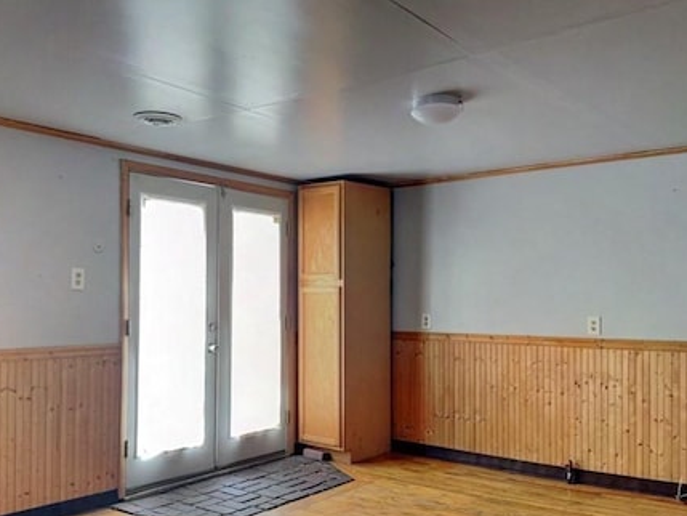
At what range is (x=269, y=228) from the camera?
5.39 metres

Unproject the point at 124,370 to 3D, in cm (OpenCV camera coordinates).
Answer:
(-138, 71, 423)

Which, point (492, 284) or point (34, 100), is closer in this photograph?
point (34, 100)

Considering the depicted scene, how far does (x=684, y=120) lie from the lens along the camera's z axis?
12.6 ft

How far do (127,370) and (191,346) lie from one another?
53 centimetres

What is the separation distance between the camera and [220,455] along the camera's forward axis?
4.86 metres

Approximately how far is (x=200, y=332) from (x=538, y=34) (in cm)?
307

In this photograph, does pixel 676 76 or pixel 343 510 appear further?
pixel 343 510

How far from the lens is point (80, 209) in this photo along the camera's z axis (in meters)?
4.06

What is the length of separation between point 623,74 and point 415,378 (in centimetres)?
317

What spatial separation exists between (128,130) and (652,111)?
2.83 metres

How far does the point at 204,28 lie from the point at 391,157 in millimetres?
2388

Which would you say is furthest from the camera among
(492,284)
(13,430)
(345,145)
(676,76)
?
(492,284)

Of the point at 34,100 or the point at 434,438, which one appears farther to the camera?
the point at 434,438

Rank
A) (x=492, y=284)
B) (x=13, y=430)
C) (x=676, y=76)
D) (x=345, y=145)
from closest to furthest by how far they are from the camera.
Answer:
(x=676, y=76) < (x=13, y=430) < (x=345, y=145) < (x=492, y=284)

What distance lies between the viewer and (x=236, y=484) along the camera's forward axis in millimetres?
4572

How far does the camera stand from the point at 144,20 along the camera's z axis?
2380 mm

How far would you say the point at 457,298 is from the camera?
5425mm

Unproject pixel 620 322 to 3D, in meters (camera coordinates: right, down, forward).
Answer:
(1.87, 0.44, 4.69)

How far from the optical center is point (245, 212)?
517cm

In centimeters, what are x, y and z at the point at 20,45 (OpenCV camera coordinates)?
(-123, -80, 261)

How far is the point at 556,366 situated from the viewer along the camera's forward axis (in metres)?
4.93

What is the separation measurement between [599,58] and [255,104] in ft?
5.15
